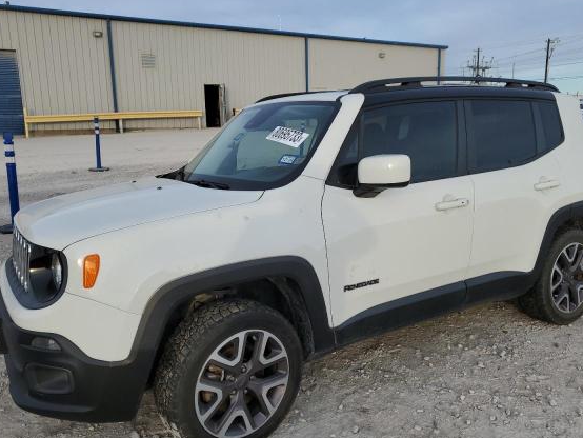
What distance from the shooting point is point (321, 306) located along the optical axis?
283 centimetres

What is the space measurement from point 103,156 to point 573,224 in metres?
14.3

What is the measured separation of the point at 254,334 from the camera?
2.63 metres

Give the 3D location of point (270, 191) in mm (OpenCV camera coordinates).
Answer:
(-105, -142, 2779)

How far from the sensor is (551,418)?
2.93 metres

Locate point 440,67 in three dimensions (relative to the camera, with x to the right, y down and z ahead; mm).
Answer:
(10529, -10679, 38793)

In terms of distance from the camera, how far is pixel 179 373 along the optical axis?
243 cm

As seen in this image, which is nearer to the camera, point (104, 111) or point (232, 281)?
point (232, 281)

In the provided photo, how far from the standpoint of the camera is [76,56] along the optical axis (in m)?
25.8

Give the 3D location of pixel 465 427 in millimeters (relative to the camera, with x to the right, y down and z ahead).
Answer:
(917, 1100, 2866)

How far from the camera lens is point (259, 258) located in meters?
2.59

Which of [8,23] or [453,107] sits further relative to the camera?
[8,23]

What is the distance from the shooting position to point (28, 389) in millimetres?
2401

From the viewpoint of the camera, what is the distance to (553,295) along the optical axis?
4033 mm

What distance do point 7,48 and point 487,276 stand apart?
85.3ft

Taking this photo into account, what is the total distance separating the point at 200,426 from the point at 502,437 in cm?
153

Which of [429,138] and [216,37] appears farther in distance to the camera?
[216,37]

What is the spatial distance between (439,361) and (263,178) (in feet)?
5.68

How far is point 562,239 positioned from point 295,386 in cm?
237

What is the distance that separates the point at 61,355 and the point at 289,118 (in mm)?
1887

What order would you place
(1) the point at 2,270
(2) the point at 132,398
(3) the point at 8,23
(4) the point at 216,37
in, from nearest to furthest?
(2) the point at 132,398 → (1) the point at 2,270 → (3) the point at 8,23 → (4) the point at 216,37

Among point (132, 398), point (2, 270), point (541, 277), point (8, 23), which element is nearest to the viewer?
point (132, 398)

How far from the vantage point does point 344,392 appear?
325 cm
